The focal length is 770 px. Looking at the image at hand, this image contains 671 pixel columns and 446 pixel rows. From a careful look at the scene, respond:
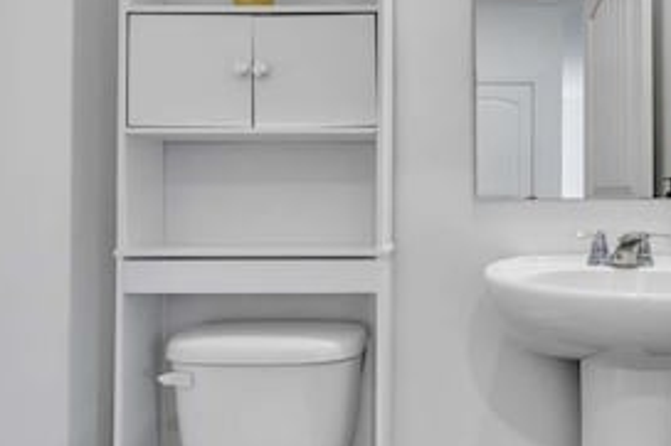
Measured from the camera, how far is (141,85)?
5.50 feet

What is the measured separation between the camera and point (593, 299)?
4.13ft

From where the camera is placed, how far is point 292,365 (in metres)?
1.64

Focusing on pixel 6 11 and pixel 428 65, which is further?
pixel 428 65

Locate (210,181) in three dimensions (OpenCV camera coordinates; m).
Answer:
(-0.28, -0.10, 1.90)

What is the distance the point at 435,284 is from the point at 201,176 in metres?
0.61

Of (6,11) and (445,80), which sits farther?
(445,80)

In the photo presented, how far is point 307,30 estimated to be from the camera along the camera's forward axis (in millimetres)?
1614

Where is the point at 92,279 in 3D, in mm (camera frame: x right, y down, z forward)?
(-510, 119, 1777)

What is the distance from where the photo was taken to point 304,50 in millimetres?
1619

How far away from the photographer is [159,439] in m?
1.93

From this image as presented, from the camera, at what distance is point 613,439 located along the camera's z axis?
1.44 metres

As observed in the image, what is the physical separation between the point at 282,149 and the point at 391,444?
73cm

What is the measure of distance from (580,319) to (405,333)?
605 millimetres

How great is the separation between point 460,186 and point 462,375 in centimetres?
45

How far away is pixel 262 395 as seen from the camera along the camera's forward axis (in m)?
1.65

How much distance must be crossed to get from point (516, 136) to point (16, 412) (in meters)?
1.15

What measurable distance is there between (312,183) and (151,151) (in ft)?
1.20

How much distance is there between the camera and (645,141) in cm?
172

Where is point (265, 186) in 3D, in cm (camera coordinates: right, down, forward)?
(-16, -9, 188)
